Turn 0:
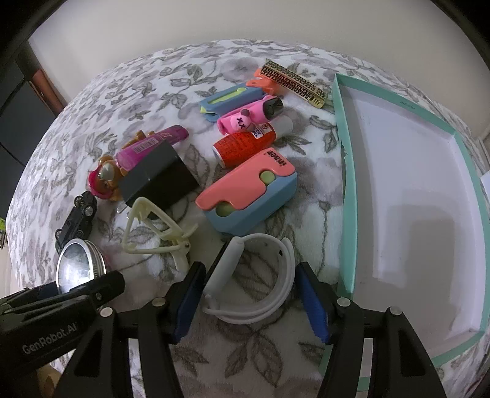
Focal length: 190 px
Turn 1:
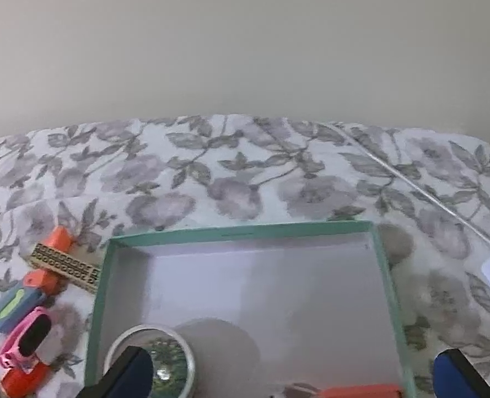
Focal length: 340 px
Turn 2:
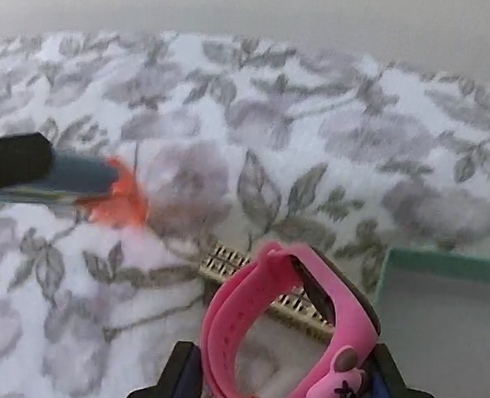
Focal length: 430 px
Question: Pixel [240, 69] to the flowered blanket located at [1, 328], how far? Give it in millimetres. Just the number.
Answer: 272

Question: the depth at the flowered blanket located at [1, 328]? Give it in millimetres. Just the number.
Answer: 228

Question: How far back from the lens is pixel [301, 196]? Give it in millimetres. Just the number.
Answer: 257

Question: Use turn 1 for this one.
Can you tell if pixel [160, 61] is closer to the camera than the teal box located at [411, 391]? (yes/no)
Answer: no

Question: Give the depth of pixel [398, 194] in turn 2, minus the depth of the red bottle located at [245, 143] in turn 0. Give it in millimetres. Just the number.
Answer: 99

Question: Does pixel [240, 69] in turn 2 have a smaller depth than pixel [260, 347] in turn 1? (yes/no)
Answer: no

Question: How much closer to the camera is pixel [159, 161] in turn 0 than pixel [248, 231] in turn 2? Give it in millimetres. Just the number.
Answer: 133

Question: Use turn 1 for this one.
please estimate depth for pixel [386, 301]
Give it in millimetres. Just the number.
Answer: 233

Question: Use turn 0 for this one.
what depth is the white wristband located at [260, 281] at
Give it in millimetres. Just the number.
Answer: 120

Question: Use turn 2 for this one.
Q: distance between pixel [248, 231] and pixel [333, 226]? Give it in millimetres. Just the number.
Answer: 49

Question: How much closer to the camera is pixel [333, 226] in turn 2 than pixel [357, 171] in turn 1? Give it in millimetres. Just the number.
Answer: 110

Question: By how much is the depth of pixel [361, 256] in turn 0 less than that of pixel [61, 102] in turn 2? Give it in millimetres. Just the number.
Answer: 264

